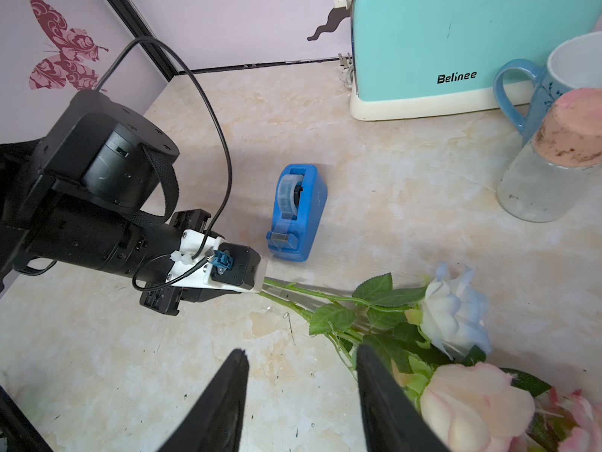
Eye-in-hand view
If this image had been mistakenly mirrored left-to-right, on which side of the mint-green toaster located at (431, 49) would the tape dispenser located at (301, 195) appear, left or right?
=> right
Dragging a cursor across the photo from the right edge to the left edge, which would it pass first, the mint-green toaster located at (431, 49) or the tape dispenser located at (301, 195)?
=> the mint-green toaster
